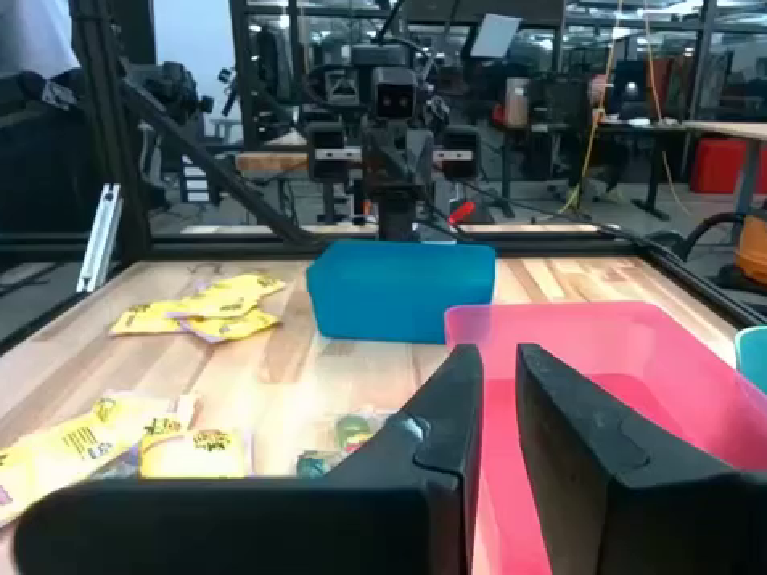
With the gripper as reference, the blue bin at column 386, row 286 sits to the left.
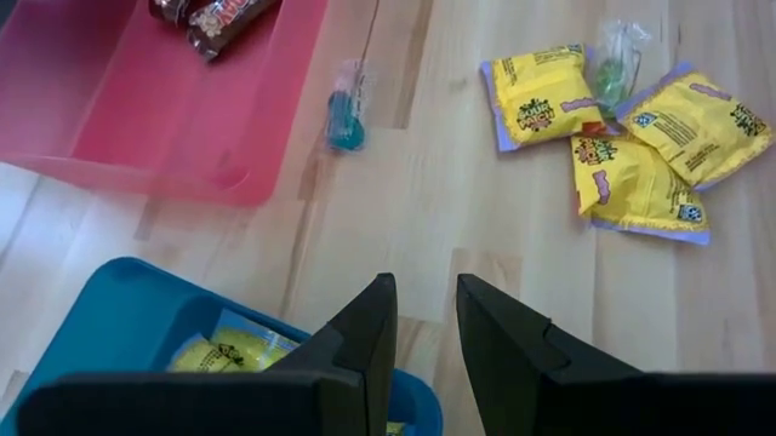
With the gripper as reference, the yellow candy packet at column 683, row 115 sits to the right.
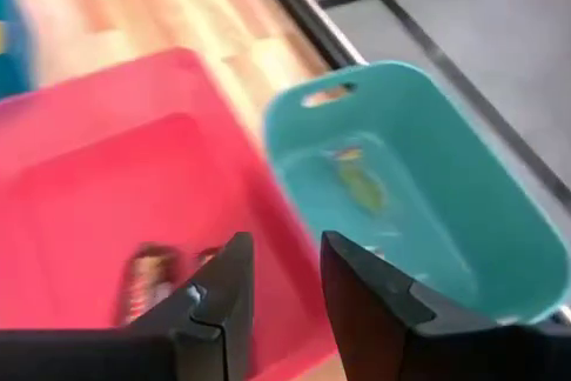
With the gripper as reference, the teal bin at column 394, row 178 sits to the right.
